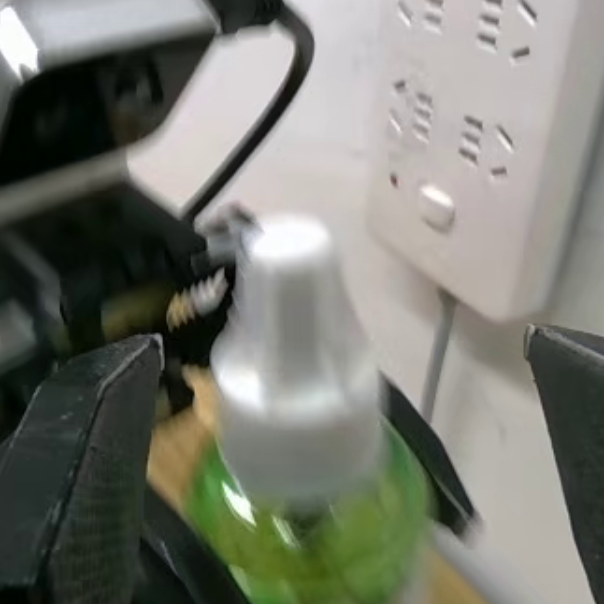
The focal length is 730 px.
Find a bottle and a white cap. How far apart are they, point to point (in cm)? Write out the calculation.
Bottle: at (311, 494), depth ~ 12.7 cm
White cap: at (294, 365), depth ~ 11.9 cm
Difference across the image ~ 2.4 cm
Depth difference = 12.7 - 11.9 = 0.8 cm
Straight-line distance = sqrt(difference across the image**2 + depth difference**2) = sqrt(2.4**2 + 0.8**2) = 2.5 cm
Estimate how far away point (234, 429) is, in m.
0.12
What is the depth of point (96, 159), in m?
0.16
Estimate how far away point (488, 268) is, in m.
0.31
